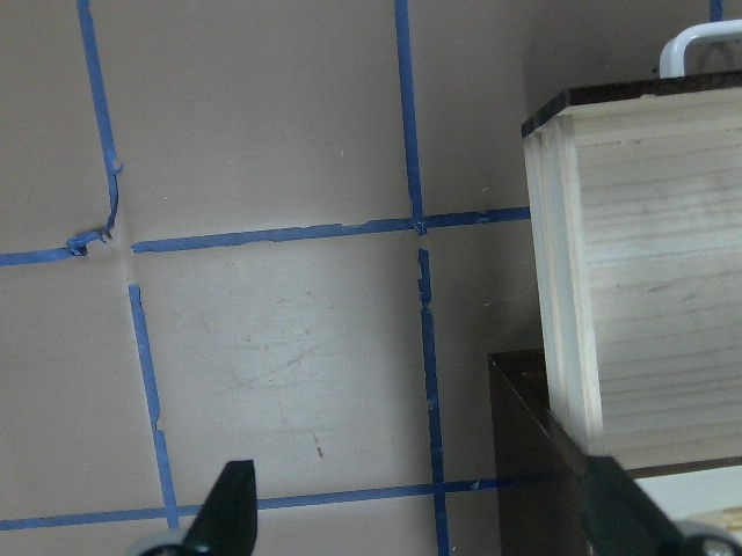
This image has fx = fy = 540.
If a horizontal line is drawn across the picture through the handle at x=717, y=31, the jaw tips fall below it.
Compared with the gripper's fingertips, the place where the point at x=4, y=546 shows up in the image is lower.
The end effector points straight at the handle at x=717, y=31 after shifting 17.4 centimeters to the right and 17.7 centimeters up.
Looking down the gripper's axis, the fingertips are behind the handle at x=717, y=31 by 15.5 centimeters.
